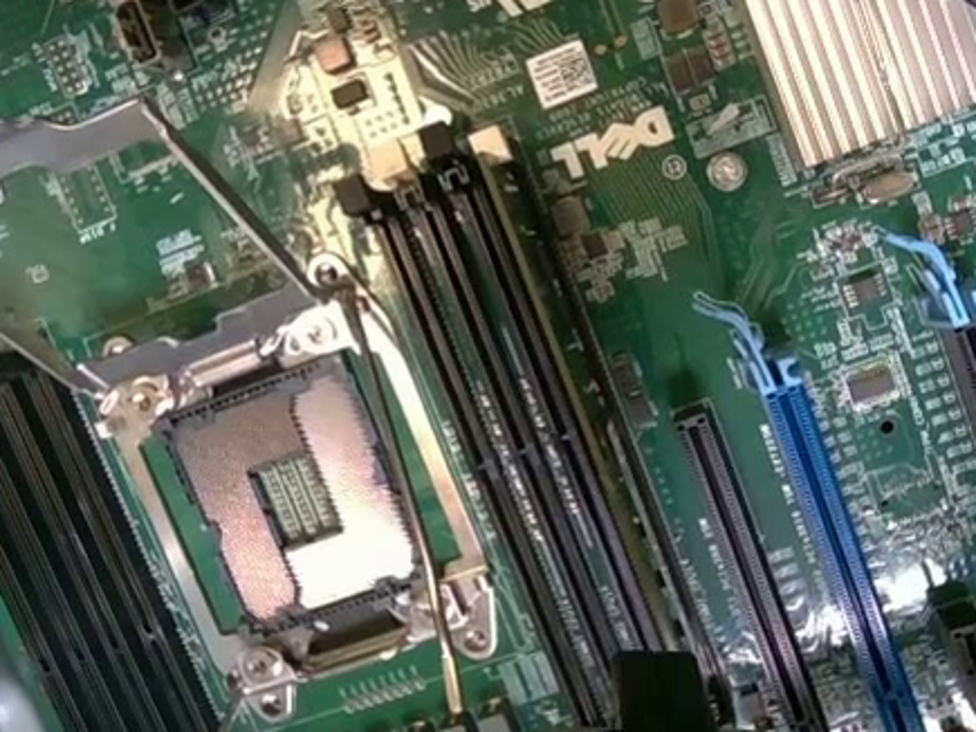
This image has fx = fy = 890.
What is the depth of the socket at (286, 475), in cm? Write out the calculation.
True size ~ 6.0 cm
Edge pixels: (249, 383), (343, 611)
Apparent size = sqrt((343 - 249)**2 + (611 - 383)**2) = 247 px
Distance from the camera = focal length * true size / apparent size = 890 * 6.0 / 247 = 21.6 cm
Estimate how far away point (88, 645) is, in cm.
22.2
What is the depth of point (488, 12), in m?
0.193
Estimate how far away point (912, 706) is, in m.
0.204
